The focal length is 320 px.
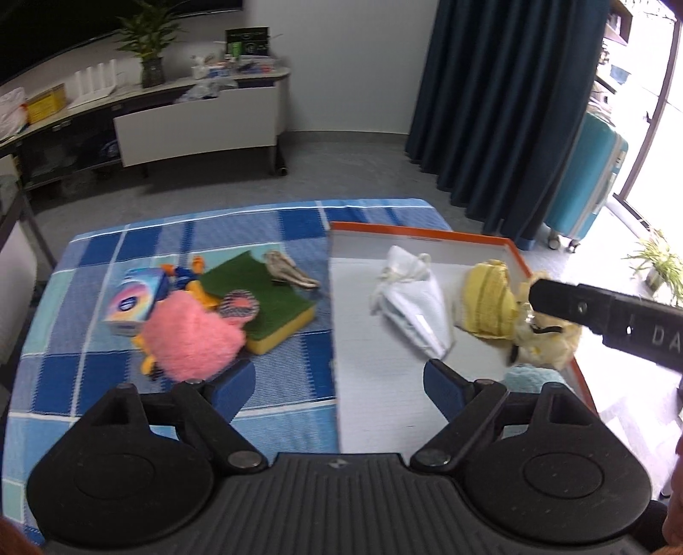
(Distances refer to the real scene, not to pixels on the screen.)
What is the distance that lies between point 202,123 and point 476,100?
106.9cm

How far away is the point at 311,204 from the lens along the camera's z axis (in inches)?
18.02

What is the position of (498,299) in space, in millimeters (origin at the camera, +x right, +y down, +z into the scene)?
(150, 8, 281)

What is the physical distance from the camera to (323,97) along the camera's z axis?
4.712 ft

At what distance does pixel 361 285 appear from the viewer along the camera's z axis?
13.71 inches

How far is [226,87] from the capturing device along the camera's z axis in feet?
3.051

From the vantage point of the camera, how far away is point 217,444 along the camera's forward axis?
65 millimetres

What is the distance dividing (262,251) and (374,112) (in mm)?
1529

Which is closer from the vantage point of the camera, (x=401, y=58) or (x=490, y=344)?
(x=490, y=344)

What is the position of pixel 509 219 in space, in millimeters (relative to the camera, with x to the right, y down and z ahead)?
(612, -266, 1034)

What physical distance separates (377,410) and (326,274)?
16.6cm

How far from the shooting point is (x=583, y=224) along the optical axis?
43.55 inches

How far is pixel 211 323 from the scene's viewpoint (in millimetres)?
230

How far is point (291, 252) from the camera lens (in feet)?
1.240

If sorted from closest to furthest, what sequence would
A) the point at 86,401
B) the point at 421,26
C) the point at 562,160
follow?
the point at 86,401 < the point at 562,160 < the point at 421,26

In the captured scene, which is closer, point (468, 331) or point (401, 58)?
point (468, 331)

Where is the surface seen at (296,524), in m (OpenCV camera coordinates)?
(-0.007, 0.038, 0.042)

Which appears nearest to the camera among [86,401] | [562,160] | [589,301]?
[589,301]

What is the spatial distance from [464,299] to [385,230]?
0.117 m

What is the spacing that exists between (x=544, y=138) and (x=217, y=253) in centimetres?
101.4

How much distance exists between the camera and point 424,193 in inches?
53.65

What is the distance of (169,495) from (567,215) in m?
1.501
